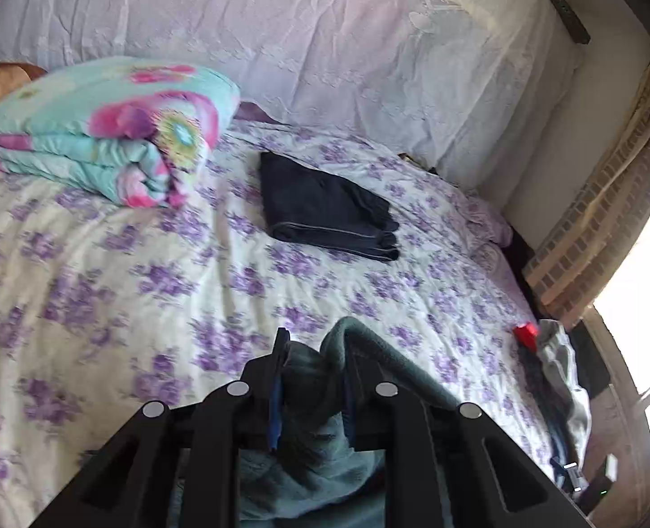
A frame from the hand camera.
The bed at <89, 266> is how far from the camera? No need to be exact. Approx. 20 centimetres
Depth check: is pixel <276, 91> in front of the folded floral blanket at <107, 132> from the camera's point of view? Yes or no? No
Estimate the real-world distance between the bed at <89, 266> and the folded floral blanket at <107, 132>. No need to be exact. Approx. 16 centimetres
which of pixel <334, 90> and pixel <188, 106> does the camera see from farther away Pixel <334, 90>
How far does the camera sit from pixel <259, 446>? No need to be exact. Approx. 6 centimetres
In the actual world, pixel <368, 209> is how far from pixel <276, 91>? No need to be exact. Approx. 39 centimetres
